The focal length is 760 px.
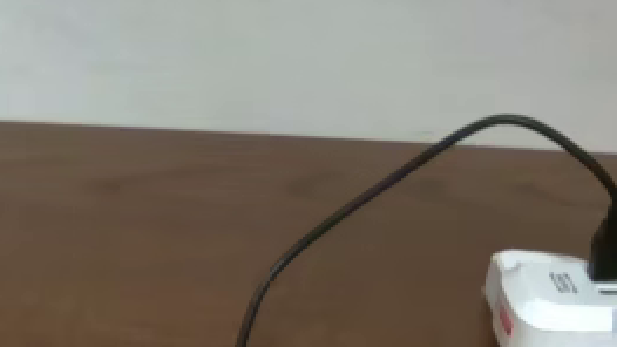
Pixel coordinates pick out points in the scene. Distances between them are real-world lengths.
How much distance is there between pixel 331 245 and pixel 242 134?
7.18 inches

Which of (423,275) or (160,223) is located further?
(160,223)

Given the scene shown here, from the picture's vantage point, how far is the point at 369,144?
621 millimetres

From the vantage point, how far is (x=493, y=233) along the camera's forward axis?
49.9cm

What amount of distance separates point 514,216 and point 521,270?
0.172 meters

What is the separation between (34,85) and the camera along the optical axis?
23.86 inches

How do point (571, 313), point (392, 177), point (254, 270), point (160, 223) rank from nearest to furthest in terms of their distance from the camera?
point (571, 313) → point (254, 270) → point (160, 223) → point (392, 177)

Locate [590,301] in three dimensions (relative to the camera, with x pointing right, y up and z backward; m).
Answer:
(0.124, -0.057, -0.340)

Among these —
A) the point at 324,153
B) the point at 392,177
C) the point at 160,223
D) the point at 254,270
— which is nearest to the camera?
the point at 254,270

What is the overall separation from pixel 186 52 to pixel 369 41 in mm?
142

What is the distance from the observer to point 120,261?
44.0cm

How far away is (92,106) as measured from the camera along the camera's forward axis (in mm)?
615

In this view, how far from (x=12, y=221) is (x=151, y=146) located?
0.469ft

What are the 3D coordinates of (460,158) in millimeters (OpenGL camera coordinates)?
(118, 11, -606)

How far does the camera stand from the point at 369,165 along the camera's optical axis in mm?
584

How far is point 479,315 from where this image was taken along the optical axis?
41.5 cm

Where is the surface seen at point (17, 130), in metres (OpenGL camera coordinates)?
(-0.233, 0.034, -0.602)

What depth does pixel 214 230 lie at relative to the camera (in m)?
0.479

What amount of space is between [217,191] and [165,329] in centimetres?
16.1

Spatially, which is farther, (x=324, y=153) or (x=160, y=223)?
(x=324, y=153)

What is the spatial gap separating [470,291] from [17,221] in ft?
0.928

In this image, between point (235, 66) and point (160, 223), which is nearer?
point (160, 223)

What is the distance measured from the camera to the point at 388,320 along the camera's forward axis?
0.407 m
